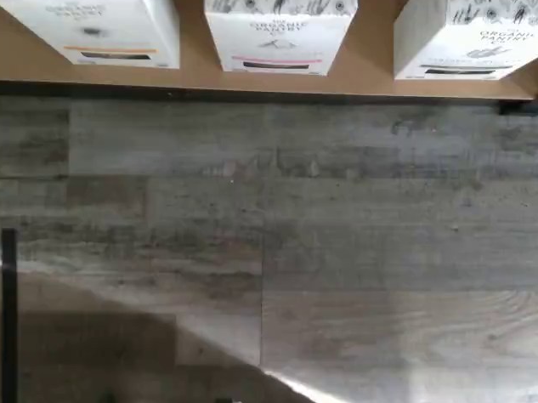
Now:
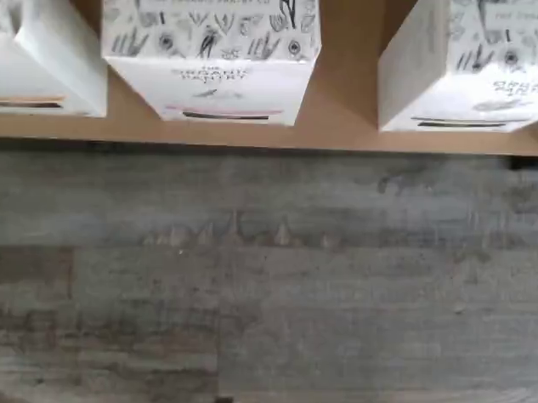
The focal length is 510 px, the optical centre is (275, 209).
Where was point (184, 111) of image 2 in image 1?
[246, 61]
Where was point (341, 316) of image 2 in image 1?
[360, 233]
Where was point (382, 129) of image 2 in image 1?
[397, 77]
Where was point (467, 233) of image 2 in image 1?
[464, 166]
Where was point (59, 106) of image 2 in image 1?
[149, 58]
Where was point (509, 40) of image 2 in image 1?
[490, 0]
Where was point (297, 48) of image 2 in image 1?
[341, 6]
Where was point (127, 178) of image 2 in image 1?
[189, 121]
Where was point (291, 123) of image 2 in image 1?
[325, 73]
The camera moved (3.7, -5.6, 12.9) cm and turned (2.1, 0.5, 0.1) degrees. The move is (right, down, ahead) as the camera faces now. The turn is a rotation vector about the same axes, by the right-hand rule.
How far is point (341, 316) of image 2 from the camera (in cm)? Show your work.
Match in image 1: (360, 233)
Lens distortion: small
Without the rotation = (360, 233) rotated by (-2.1, -0.5, -0.1) degrees = (356, 252)
Shift in y = 252 − 316 = -64 px
Pixels from centre = 252 − 209 = 43 px
Depth = (focal length × move down − pixels from centre × move ahead) / shift = (510 × (-5.6) − 43 × 12.9) / (-64) = (-2856 − 554.7) / (-64) = -3410.7 / (-64) = 53.3 cm
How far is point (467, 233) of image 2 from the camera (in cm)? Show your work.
Match in image 1: (464, 166)
Lens distortion: small
Without the rotation = (464, 166) rotated by (-2.1, -0.5, -0.1) degrees = (458, 185)
Shift in y = 185 − 233 = -48 px
Pixels from centre = 185 − 209 = -24 px
Depth = (focal length × move down − pixels from centre × move ahead) / shift = (510 × (-5.6) − (-24) × 12.9) / (-48) = (-2856 − (-309.6)) / (-48) = -2546.4 / (-48) = 53.1 cm
